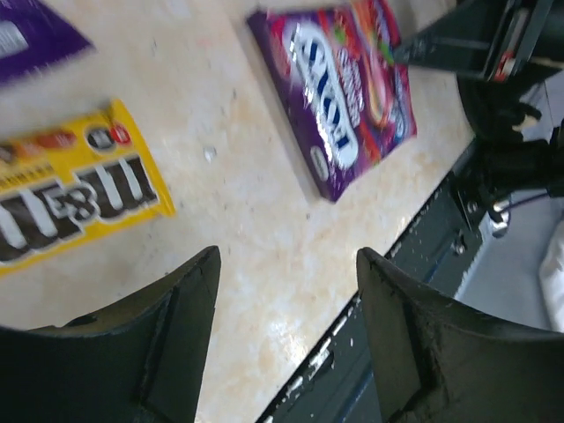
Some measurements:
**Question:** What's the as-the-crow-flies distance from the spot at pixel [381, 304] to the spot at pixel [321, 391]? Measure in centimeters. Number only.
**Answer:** 19.3

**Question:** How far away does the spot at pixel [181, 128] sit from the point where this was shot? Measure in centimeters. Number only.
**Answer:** 19.8

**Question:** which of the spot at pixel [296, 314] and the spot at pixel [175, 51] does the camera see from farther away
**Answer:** spot at pixel [296, 314]

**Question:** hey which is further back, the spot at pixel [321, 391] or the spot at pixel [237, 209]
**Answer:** spot at pixel [321, 391]

